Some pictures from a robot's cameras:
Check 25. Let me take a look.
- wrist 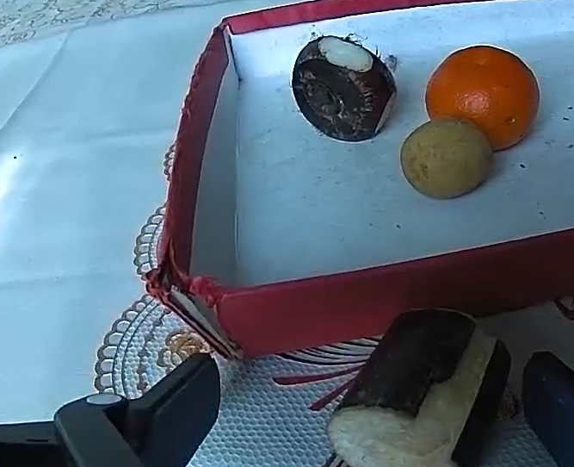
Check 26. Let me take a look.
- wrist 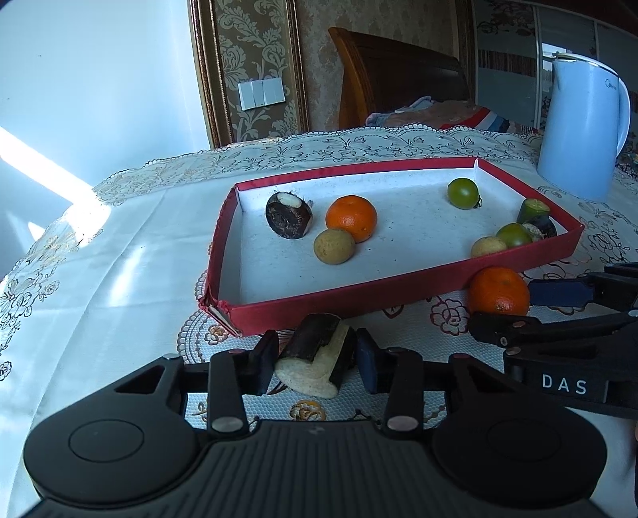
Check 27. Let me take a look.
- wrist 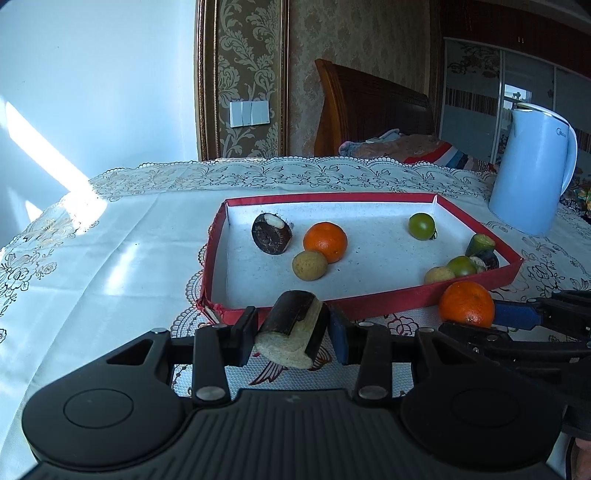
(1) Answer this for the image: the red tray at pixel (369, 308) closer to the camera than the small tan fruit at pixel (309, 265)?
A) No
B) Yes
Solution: B
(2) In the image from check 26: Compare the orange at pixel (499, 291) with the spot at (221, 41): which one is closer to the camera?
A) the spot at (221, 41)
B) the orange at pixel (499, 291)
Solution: B
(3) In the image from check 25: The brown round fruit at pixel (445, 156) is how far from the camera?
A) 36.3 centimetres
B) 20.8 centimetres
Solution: B
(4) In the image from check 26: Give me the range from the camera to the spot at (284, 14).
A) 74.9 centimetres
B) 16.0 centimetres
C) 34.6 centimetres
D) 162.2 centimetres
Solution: A
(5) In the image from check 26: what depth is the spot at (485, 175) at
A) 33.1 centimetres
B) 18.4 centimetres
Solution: A
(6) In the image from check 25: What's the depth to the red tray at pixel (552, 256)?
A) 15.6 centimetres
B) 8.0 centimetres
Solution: A
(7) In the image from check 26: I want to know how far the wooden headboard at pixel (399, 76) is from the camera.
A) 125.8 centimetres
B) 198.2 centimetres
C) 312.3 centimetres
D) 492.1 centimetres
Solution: A
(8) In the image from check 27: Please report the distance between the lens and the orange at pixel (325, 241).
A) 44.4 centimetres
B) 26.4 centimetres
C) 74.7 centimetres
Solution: B
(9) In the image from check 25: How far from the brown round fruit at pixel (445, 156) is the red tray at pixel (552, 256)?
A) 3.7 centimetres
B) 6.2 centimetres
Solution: B
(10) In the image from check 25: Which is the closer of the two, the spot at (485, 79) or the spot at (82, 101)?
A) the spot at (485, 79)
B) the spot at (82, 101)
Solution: A
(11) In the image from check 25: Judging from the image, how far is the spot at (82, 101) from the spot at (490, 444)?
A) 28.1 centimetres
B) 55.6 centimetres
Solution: A
